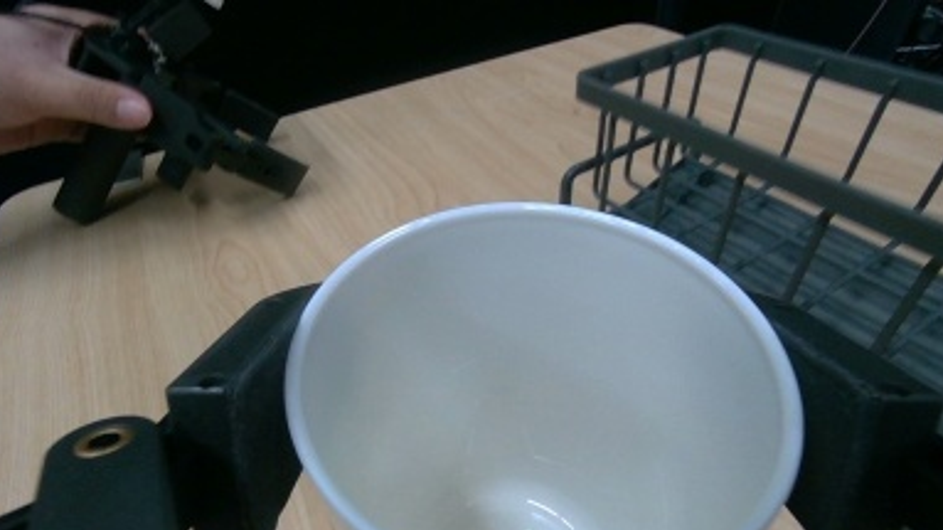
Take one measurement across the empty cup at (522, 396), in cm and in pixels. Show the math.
True size ~ 6.9 cm
Opposite edges: (286, 396), (798, 396)
Size in pixels = 798 - 286 = 512 px
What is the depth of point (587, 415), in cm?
12.6
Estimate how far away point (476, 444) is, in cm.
13.7
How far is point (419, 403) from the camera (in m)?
0.117
